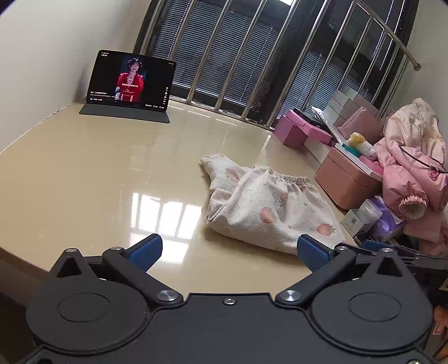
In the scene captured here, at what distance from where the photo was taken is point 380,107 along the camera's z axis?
0.946 meters

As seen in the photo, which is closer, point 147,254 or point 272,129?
point 147,254

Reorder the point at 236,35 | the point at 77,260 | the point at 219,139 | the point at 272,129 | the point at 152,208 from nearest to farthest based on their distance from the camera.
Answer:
the point at 77,260 < the point at 152,208 < the point at 219,139 < the point at 236,35 < the point at 272,129

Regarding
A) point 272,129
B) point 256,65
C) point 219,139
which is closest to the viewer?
point 219,139

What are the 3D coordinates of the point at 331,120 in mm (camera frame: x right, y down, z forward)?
(450, -284, 816)

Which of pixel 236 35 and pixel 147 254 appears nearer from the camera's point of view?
pixel 147 254

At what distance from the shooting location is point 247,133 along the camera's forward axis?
2.586 ft

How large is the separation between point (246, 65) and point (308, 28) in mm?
360

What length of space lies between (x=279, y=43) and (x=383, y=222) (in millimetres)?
782

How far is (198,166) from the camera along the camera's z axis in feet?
1.503

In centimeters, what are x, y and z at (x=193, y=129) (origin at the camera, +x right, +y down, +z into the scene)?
(-11.2, -16.8, 62.1)

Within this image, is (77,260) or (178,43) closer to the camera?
(77,260)

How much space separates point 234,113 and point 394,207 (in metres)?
0.756

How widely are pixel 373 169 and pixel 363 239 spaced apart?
8.05 inches

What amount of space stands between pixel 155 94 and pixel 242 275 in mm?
614

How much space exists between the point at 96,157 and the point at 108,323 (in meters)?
0.391

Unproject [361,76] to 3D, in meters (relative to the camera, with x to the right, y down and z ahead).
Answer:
(0.709, -0.584, 0.847)

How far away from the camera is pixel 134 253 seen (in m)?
0.096

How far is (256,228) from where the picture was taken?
307mm

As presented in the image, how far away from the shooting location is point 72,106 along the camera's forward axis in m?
0.473

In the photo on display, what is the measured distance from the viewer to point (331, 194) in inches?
23.10

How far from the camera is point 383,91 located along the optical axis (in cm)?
88.3

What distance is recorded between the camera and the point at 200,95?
2.835ft
